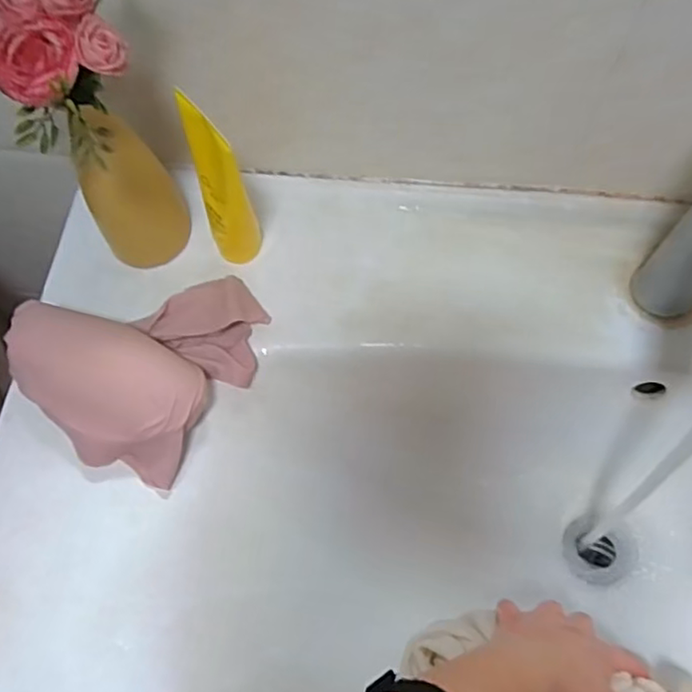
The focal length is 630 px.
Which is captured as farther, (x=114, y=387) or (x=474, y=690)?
(x=114, y=387)

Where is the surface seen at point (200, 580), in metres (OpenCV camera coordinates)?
(-0.105, 0.170, 0.447)

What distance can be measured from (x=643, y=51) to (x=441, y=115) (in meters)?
0.128

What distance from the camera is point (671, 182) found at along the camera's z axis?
0.507 meters

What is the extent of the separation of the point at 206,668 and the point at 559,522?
339 millimetres

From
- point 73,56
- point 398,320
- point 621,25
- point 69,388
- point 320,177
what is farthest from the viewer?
point 320,177

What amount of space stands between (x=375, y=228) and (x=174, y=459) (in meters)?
0.244

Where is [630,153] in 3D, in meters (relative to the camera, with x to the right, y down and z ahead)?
(0.210, -0.142, 0.488)

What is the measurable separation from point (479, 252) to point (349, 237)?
10.5cm

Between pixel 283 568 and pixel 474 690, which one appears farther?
pixel 283 568

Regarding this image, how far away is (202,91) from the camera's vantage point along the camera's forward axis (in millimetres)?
483

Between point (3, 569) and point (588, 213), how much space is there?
51.9 centimetres

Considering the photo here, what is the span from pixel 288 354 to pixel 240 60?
0.216 meters

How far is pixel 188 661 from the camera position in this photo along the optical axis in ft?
1.394

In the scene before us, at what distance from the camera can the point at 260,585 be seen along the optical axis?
1.504 feet

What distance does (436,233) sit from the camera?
522mm

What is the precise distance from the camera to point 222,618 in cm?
44.3

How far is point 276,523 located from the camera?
1.553 feet

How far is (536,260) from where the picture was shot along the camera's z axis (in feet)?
1.676

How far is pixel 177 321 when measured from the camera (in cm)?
49.5

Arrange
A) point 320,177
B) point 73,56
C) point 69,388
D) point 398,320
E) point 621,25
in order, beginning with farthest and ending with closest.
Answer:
point 320,177, point 398,320, point 69,388, point 621,25, point 73,56

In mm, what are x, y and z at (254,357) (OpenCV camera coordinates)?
(-73, 10, 499)
